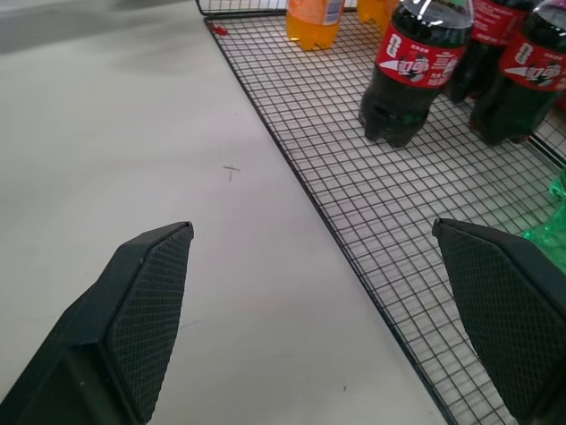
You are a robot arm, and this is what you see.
Question: What's the depth to the point at (434, 171) in inches?
Answer: 12.5 inches.

Question: Okay, the point at (308, 49) versus the point at (393, 181): which one's closer to the camera?
Answer: The point at (393, 181).

Question: the point at (505, 96) further than 30 inches from cam
Answer: No.

Question: Tell me which of the point at (436, 78) and the point at (115, 259) is more distant from the lens.
Answer: The point at (436, 78).

Question: distance camera the point at (510, 104)
(in inches)
Answer: 12.4 inches.

Question: How far is the point at (115, 259) from the point at (505, 96) in inches?
Answer: 13.9 inches.

